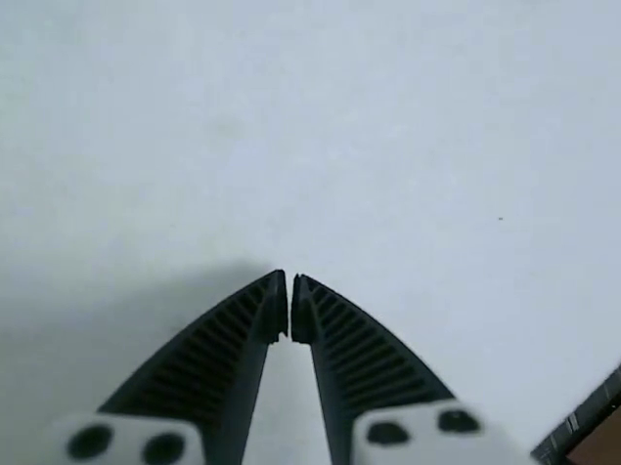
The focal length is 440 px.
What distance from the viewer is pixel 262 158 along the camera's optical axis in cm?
14.3

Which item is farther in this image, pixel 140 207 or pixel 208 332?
pixel 140 207

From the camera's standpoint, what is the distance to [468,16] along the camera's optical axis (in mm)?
160

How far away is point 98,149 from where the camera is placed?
12.7 centimetres

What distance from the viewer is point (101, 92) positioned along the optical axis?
12.6 cm

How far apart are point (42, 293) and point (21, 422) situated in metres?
0.04

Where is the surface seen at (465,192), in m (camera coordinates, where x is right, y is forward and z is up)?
(0.061, 0.172, 0.016)

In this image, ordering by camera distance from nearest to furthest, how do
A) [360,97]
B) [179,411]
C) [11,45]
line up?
[179,411] < [11,45] < [360,97]

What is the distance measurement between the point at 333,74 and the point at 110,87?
0.07m

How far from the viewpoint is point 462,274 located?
0.18 meters

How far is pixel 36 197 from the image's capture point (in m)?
0.12

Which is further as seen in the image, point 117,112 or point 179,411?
point 117,112

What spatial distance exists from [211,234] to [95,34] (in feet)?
0.21

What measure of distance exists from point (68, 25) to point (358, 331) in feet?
0.37

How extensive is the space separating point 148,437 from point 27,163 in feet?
0.29

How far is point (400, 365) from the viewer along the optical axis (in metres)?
0.09

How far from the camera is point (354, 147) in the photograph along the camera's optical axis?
0.503ft

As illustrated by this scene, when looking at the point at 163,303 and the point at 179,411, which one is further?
the point at 163,303

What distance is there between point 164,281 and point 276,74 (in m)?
0.07

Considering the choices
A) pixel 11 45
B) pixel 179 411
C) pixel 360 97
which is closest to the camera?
pixel 179 411

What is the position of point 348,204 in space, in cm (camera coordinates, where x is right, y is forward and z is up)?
(1.3, 15.5, 1.0)

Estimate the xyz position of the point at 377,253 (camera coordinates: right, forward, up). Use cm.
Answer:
(2.4, 16.1, -0.8)

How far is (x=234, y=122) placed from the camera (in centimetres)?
13.9
